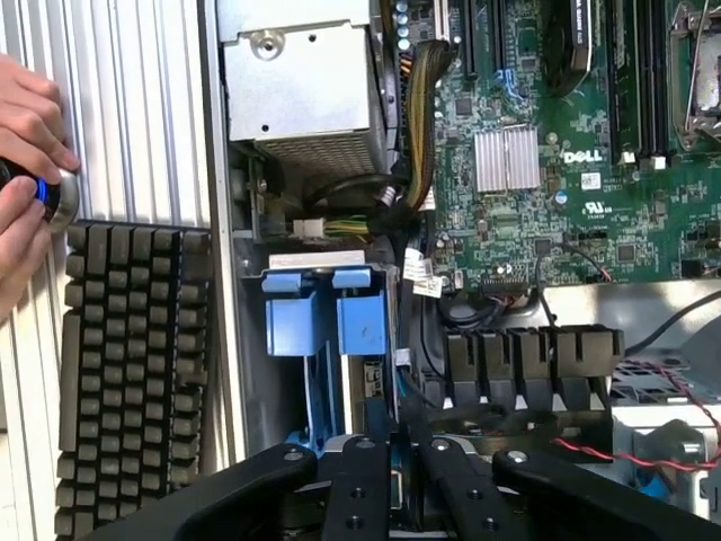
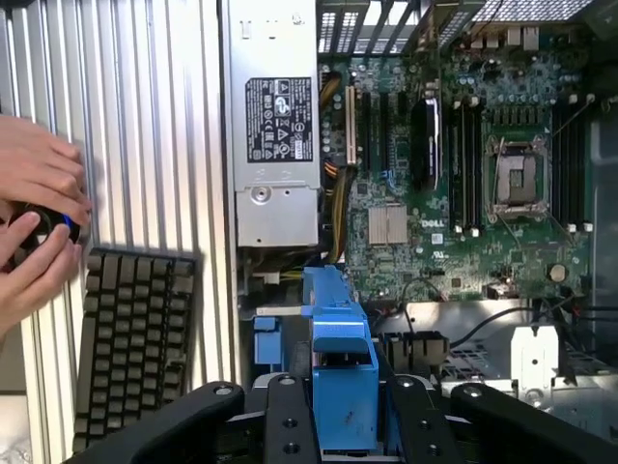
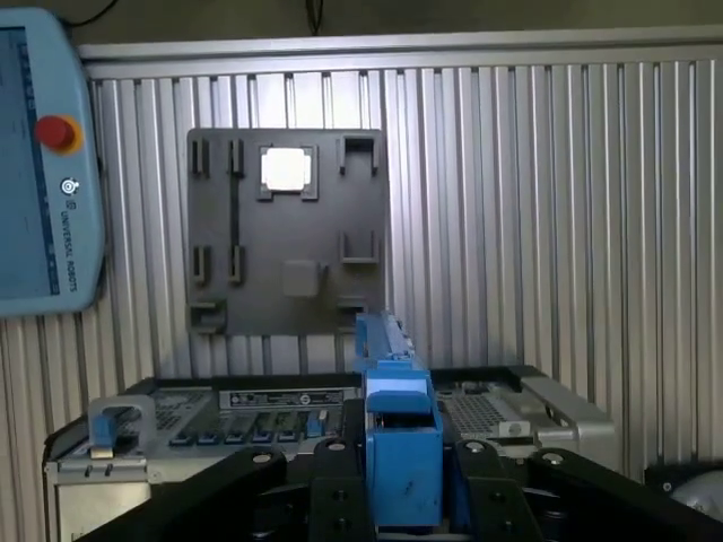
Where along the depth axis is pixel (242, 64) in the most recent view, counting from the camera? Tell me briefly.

Depth: 46.2 cm.

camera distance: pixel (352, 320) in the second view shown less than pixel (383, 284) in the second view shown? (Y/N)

Y.

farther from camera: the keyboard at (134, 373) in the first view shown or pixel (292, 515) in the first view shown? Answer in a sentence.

The keyboard at (134, 373) in the first view shown lies farther out.

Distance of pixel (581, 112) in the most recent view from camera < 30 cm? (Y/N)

N.

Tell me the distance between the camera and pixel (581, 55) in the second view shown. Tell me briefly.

Around 44.3 cm.

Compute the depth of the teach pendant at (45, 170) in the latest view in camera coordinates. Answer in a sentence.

It's 42.7 cm away.

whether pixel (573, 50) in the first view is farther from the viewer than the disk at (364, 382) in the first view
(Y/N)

Y.

